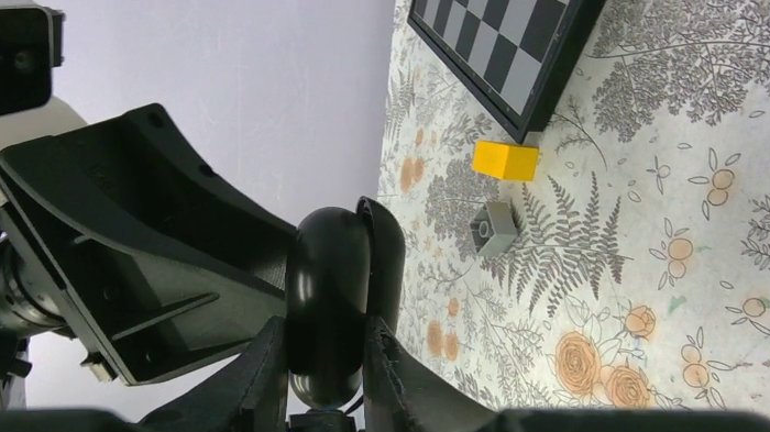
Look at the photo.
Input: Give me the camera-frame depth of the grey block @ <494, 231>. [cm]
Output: 35.9
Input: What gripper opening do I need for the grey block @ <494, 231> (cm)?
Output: 3.4
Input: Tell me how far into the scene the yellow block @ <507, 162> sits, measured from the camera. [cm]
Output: 34.3
